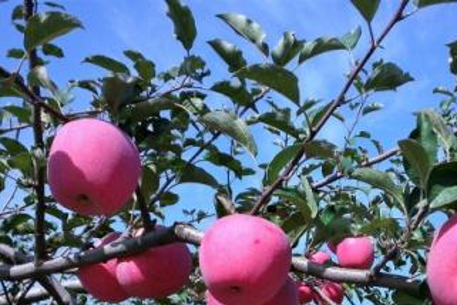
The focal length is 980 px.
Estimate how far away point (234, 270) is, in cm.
74.2
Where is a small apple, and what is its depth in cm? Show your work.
Position in the image: (93, 167)
Endpoints: (74, 120), (111, 214)
Apparent span = √((111 - 74)² + (214 - 120)²) = 101 px
Actual span ≈ 8.5 cm
Depth = focal length × actual span / apparent span = 980 × 8.5 / 101 = 82.5 cm
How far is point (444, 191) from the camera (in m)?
0.722
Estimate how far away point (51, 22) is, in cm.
79.6
